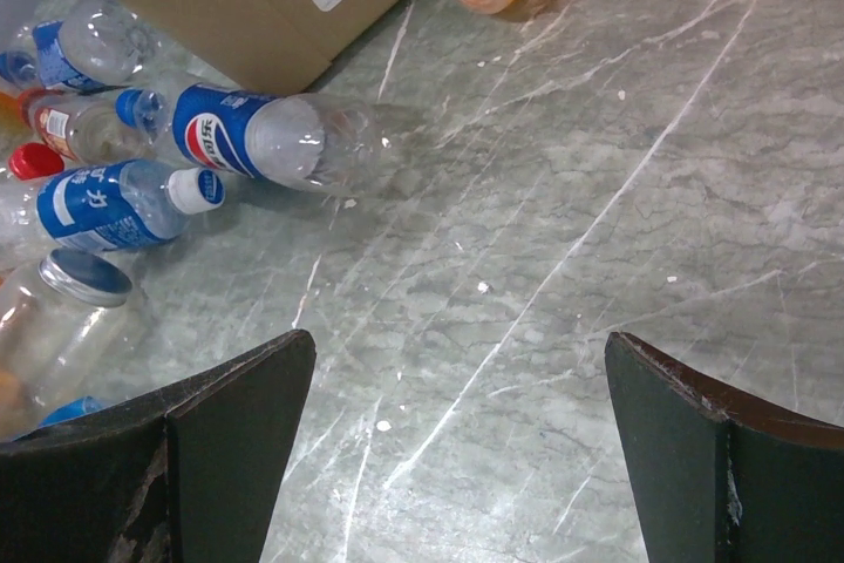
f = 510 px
Prompt: how much further does the gripper need to advance to be level with the white cap
In millimetres, please. Leave out the unit.
Response: 186

Prompt: What distance separates the metal lid at 77,275 from the camera? In millimetres, please. Leave out the unit.
Response: 337

Prompt: State whether the white cap appears left or right of the gripper.
Response: left

Prompt: Which way is the metal lid at 77,275 from the fingertips, left or right, and how far? In millimetres, please.
Response: left: 264

